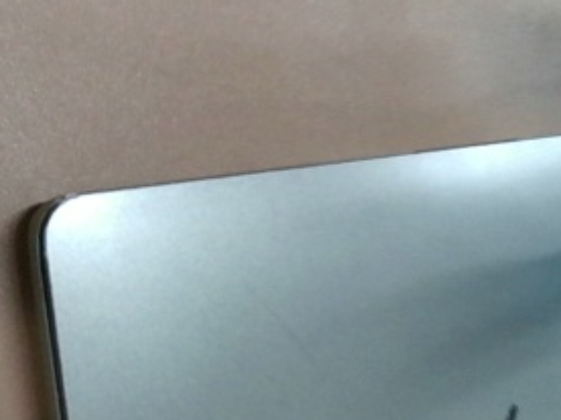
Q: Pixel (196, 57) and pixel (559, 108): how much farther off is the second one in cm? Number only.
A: 11.0
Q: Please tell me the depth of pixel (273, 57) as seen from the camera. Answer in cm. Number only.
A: 21.2
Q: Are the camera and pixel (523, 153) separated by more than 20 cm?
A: Yep.
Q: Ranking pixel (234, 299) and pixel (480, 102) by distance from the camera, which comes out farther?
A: pixel (480, 102)
